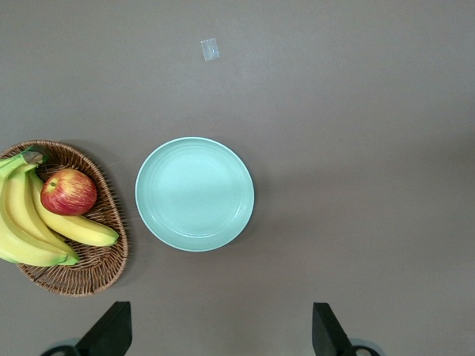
Compute the distance between the fingertips and the small pale scrap near [209, 45]. Answer in cm. Write numbers in words.
Answer:
Forty-three centimetres
Work out how far left or right the plate near [195, 187] is from the claw. Answer in cm. Write numbers in words.
Answer:
Left by seven centimetres
How much does the wrist need to advance for the fingertips to be even with the plate near [195, 187], in cm? Write numbers in words.
Answer:
Thirty-seven centimetres
